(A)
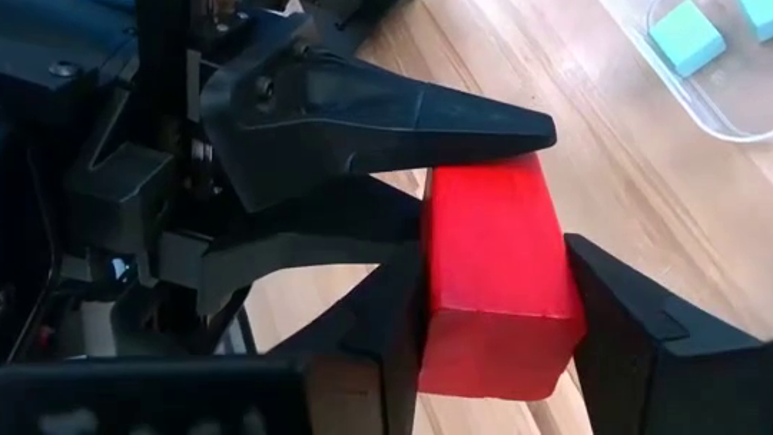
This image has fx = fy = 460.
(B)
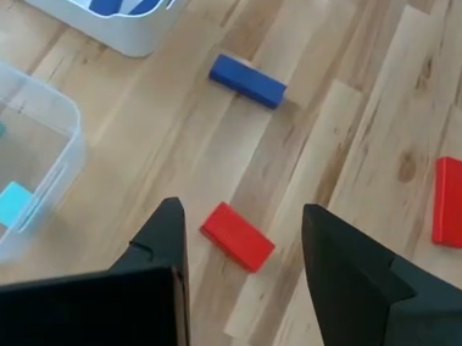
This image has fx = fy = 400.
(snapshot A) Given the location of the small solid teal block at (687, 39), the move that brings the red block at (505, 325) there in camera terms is 12.8 centimetres to the right, 10.6 centimetres up and 18.1 centimetres forward.
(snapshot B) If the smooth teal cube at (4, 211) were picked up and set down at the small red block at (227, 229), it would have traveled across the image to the right.
